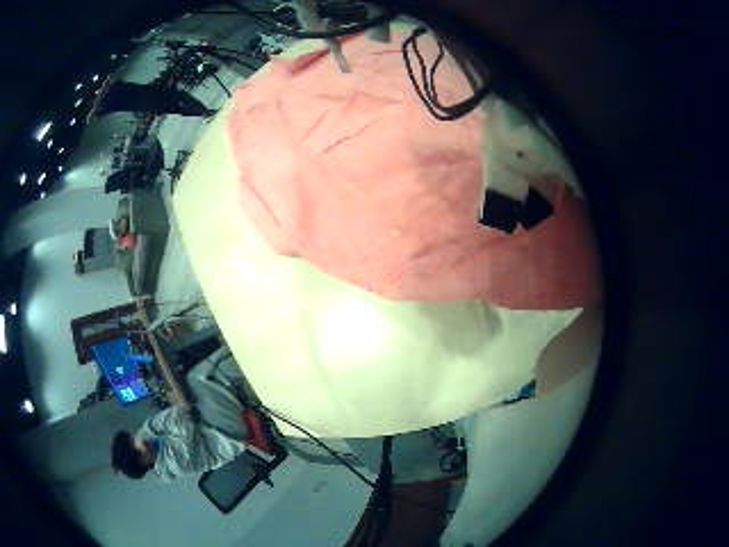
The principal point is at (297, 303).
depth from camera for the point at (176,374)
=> Roughly 0.829 meters from the viewpoint.
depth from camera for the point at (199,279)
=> Roughly 0.394 meters from the viewpoint.
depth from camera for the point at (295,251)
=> Roughly 0.210 meters from the viewpoint.
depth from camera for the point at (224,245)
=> Roughly 0.309 meters from the viewpoint.
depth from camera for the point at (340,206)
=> Roughly 0.161 meters from the viewpoint.
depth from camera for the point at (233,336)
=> Roughly 0.362 meters from the viewpoint.
